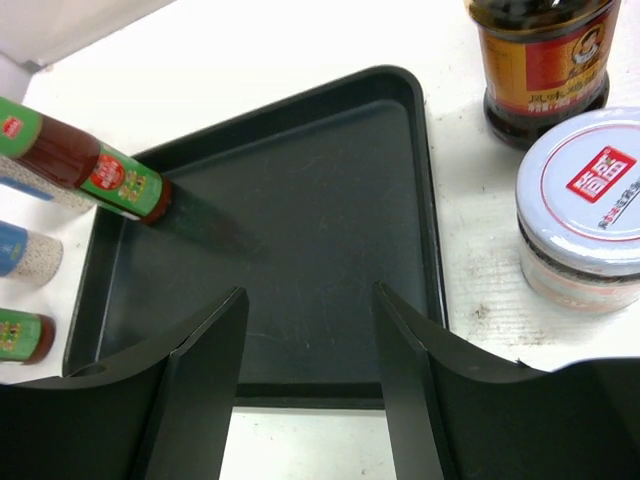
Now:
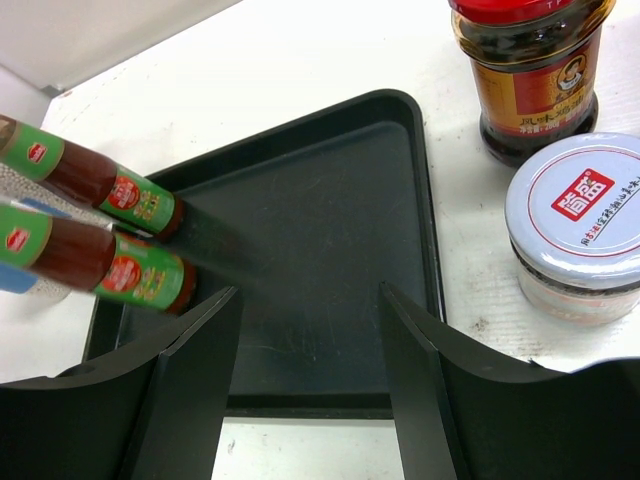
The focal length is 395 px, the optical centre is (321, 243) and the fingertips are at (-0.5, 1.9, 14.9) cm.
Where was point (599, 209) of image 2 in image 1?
[618, 190]
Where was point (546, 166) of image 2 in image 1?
[561, 144]
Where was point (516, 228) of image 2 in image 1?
[528, 210]
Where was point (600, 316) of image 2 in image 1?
[608, 304]
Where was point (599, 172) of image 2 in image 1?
[619, 150]
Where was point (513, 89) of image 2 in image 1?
[524, 62]
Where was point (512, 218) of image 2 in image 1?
[524, 199]
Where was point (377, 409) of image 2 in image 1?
[372, 399]
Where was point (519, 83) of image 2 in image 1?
[531, 55]
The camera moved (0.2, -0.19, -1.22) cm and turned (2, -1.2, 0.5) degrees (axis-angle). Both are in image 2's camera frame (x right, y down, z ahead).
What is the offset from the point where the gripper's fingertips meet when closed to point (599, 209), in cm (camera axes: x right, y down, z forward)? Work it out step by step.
In image 1: (618, 190)
Lens distortion: small
Without the rotation = (618, 190) rotated by (-2, 1.2, -0.5) degrees = (629, 201)
Parallax in x = 629 - 599 = 30 px
Pixels from centre = 629 - 321 = 308 px
Depth = (focal length * move right - pixels from centre * move ahead) / parallax = (395 * 0.2 - 308 * (-1.22)) / 30 = (79 - (-375.76)) / 30 = 454.76 / 30 = 15.2 cm
Right of the camera = (x - centre x) * depth / focal length = (599 - 321) * 15.2 / 395 = 10.7 cm
Down from the camera = (y - centre y) * depth / focal length = (209 - 243) * 15.2 / 395 = -1.3 cm
From the fingertips = (right, down, depth) - fingertips = (10.7, -1.3, 15.2) - (-0.5, 1.9, 14.9) = (11.2, -3.2, 0.3) cm
Is that point where the fingertips would close? no
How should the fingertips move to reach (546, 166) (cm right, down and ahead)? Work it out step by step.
In image 1: (561, 144)
Lens distortion: small
Without the rotation = (561, 144) rotated by (-2, 1.2, -0.5) degrees = (570, 155)
Parallax in x = 570 - 546 = 24 px
Pixels from centre = 570 - 321 = 249 px
Depth = (focal length * move right - pixels from centre * move ahead) / parallax = (395 * 0.2 - 249 * (-1.22)) / 24 = (79 - (-303.78)) / 24 = 382.78 / 24 = 15.9 cm
Right of the camera = (x - centre x) * depth / focal length = (546 - 321) * 15.9 / 395 = 9.1 cm
Down from the camera = (y - centre y) * depth / focal length = (166 - 243) * 15.9 / 395 = -3.1 cm
From the fingertips = (right, down, depth) - fingertips = (9.1, -3.1, 15.9) - (-0.5, 1.9, 14.9) = (9.6, -5.0, 1.0) cm
Is that point where the fingertips would close? no
